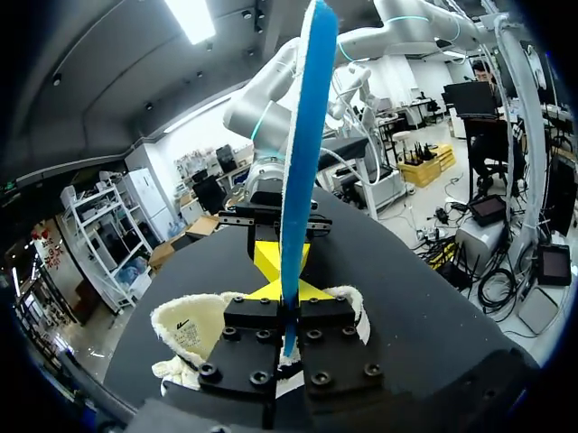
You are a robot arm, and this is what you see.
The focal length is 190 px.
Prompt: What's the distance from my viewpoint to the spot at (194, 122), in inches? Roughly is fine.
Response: Depth: 159 inches.

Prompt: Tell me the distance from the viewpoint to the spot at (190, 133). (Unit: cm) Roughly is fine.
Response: The camera is 414 centimeters from the spot at (190, 133).

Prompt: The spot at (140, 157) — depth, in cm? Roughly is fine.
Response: Somewhere near 358 centimeters.

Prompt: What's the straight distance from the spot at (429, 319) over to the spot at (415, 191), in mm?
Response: I get 2018 millimeters.

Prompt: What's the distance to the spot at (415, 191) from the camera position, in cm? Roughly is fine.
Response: It's about 173 centimeters away.

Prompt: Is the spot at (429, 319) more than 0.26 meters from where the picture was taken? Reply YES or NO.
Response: NO

